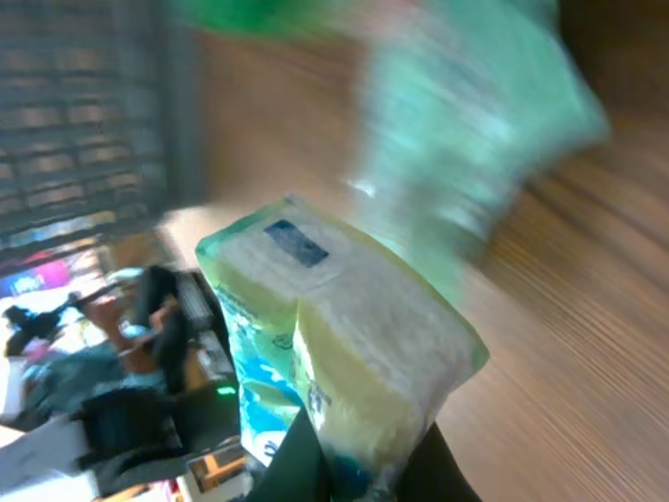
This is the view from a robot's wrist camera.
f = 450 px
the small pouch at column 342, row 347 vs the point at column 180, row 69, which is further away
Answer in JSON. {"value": "point at column 180, row 69"}
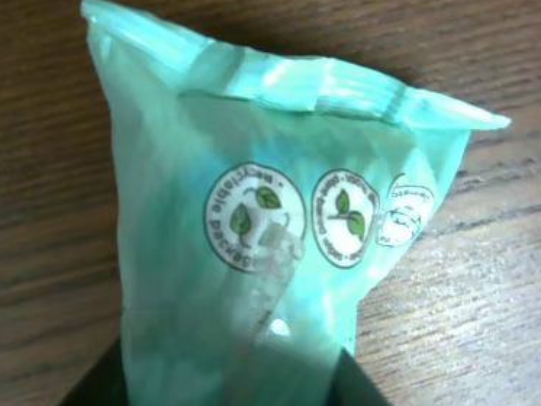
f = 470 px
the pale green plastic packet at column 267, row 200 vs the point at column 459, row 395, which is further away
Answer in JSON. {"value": "point at column 459, row 395"}
